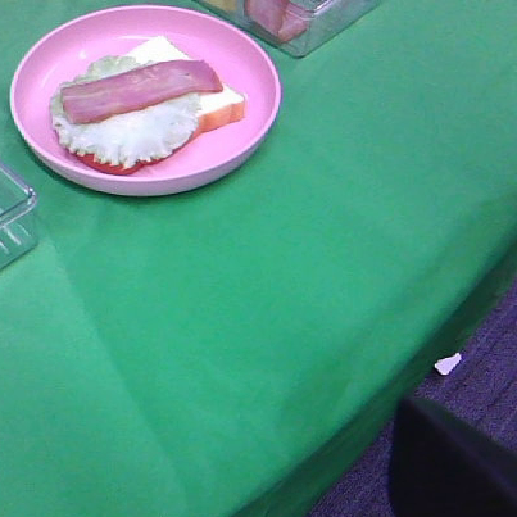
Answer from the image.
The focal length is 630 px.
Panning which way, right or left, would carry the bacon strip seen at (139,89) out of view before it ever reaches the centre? Right
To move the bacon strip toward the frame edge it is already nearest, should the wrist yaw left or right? Right
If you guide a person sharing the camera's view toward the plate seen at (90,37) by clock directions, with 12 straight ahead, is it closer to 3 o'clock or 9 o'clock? 9 o'clock
